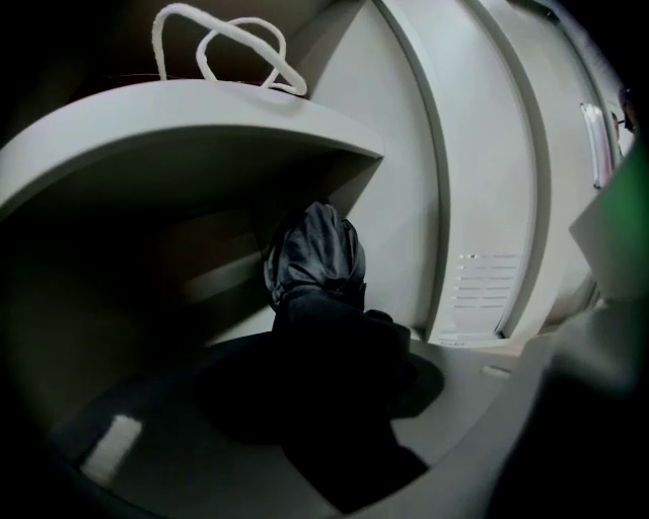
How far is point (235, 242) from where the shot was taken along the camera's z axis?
0.335m

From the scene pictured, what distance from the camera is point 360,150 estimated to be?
0.098 metres

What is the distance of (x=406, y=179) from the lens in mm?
114

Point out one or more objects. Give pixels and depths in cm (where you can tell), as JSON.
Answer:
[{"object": "shelf", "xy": [202, 133]}, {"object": "black folded umbrella", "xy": [316, 253], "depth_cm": 11.2}]

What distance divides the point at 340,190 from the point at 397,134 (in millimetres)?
78

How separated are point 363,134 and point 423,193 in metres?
0.067

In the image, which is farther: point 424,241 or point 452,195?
point 424,241

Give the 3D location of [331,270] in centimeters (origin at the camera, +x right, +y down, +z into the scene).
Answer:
(0.5, 0.9, 11.1)

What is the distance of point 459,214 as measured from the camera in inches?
3.81

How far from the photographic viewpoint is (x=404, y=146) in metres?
0.103

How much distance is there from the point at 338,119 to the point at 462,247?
0.451ft

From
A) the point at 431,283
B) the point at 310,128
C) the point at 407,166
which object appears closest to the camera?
the point at 310,128

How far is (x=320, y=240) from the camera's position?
114mm

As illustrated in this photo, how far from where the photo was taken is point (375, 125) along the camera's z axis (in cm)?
10.8

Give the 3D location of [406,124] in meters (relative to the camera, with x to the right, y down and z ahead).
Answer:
(0.068, -0.111, 0.093)

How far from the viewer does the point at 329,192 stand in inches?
6.59

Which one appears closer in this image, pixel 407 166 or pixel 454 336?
pixel 407 166

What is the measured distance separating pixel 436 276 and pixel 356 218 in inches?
3.90
